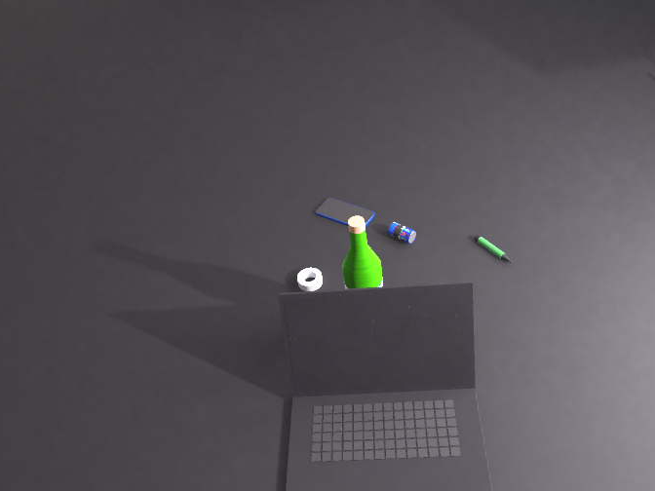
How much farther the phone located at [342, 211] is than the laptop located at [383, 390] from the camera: forty centimetres.
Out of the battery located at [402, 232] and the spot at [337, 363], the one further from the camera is the battery located at [402, 232].
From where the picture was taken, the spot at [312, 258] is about one hundred forty-eight centimetres away.
